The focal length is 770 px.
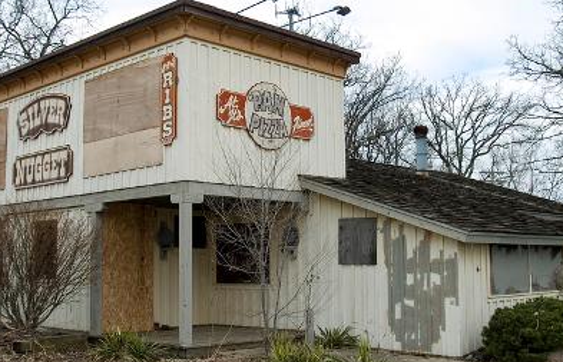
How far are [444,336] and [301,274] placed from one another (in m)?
3.09

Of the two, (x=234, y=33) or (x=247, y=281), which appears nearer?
(x=234, y=33)

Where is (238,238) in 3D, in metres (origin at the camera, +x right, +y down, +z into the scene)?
(-0.68, 0.90, 12.10)

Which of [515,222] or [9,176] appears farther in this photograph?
[9,176]

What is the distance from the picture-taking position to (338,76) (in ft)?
48.8

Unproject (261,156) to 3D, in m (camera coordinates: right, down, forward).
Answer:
(-0.34, -0.41, 13.02)

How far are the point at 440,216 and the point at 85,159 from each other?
6528 mm

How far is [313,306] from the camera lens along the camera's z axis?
1395cm

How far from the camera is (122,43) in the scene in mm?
13209

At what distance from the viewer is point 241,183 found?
12.6 m

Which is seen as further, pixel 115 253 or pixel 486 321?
pixel 115 253

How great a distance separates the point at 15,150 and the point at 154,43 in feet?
18.4

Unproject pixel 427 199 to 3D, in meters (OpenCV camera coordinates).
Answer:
(2.64, 0.34, 13.99)

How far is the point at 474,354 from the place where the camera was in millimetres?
11970

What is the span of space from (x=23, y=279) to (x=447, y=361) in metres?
6.73

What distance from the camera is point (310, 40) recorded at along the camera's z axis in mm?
13809

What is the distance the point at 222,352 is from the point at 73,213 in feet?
13.9

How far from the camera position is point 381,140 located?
1494 inches

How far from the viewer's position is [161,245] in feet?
50.8

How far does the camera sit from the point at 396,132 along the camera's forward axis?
126ft

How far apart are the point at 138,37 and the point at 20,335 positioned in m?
5.31
